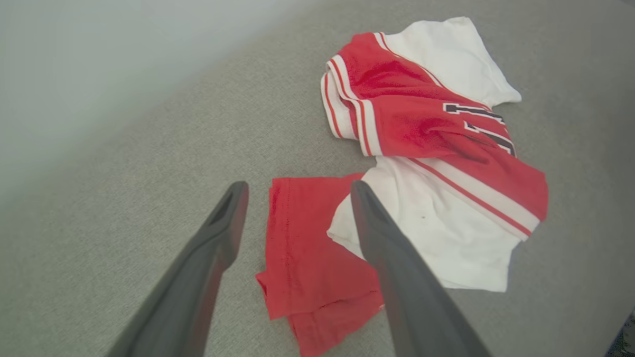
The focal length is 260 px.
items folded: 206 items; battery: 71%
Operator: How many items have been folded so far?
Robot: So far, 206 items have been folded.
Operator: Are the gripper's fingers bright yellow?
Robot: No, they are dark grey.
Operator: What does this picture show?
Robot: Crumpled red and white fabric items lie on a plain grey surface, with two dark gripper fingers reaching in from the bottom edge.
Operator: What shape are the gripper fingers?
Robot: Long and straight, with blunt tips.
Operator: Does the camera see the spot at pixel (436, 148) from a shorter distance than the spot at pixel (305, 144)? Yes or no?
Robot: Yes
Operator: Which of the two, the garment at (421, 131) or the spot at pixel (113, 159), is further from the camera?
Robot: spot at pixel (113, 159)
